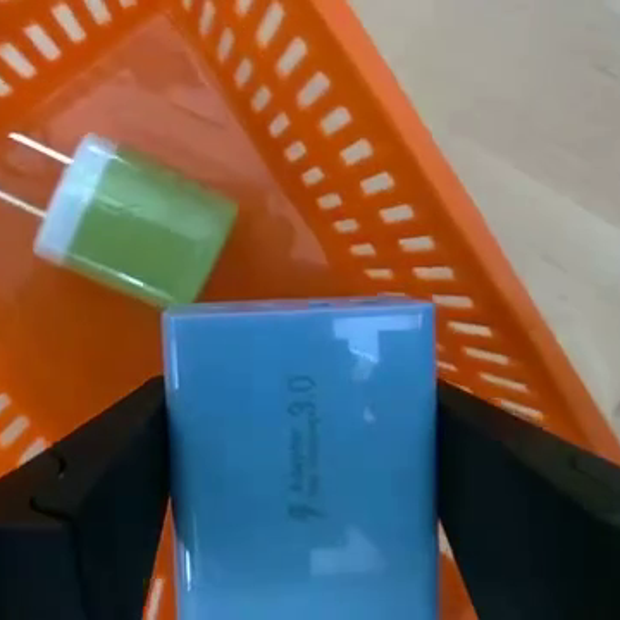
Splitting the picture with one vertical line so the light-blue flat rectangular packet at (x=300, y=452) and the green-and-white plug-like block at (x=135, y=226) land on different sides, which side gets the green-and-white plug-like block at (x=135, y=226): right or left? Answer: Left
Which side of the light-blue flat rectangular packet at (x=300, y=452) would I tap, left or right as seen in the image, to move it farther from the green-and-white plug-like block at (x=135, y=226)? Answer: Left
